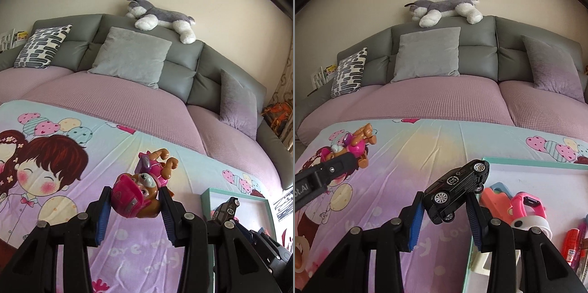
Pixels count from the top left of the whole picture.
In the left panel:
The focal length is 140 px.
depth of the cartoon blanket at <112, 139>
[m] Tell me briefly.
Somewhere near 0.307 m.
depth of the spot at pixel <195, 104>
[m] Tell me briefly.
Somewhere near 0.888 m.
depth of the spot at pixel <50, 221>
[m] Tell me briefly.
Somewhere near 0.141 m.
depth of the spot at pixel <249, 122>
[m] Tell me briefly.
Somewhere near 0.766 m.
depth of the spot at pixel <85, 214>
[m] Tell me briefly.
Somewhere near 0.070 m.
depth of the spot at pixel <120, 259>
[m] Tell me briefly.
Somewhere near 0.141 m.
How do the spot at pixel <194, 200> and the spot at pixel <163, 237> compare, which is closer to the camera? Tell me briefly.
The spot at pixel <163, 237> is nearer the lens.
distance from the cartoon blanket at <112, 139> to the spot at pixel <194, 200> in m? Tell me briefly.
Around 0.222 m.
